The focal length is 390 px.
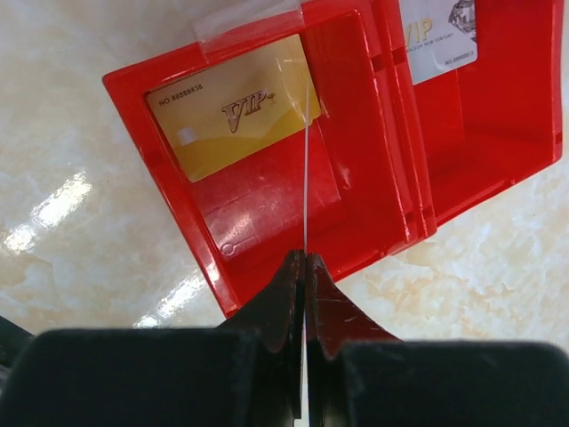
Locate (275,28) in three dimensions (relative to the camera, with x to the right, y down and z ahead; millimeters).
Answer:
(-4, -75, 156)

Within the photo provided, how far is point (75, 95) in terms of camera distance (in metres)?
0.210

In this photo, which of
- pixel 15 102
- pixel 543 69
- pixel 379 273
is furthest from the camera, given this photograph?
pixel 379 273

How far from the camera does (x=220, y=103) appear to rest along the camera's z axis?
219mm

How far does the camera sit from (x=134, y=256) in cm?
25.2

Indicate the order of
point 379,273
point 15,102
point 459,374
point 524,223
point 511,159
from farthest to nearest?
point 524,223
point 379,273
point 511,159
point 15,102
point 459,374

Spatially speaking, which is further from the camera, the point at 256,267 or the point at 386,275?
the point at 386,275

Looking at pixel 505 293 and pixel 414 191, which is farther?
pixel 505 293

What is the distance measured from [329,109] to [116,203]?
14.3cm

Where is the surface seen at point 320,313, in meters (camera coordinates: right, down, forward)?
(0.008, 0.022, 0.085)

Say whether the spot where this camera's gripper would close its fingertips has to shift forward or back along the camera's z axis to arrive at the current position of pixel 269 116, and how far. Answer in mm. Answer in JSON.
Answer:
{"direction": "forward", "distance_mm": 83}

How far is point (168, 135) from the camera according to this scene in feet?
0.708

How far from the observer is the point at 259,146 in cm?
23.7

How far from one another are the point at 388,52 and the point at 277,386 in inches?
6.57

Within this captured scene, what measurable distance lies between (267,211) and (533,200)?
28.2 cm

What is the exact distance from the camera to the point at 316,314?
85mm

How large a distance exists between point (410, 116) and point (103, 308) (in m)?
0.223

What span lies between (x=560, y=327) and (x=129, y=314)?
515 mm

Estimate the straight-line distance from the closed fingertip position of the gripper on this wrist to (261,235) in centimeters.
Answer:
13.0

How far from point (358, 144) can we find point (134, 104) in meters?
0.127

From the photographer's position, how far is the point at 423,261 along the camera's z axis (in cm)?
34.5

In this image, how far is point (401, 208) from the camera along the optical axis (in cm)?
21.5

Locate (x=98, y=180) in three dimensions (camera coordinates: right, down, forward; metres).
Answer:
(-0.108, -0.019, 0.229)

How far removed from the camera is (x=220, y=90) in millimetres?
217

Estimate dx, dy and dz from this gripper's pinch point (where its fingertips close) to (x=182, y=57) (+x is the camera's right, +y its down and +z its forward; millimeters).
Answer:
(-46, -79, 0)

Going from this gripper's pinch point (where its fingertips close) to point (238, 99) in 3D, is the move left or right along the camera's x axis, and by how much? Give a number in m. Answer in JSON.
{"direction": "left", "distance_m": 0.034}

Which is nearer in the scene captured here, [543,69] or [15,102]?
[15,102]
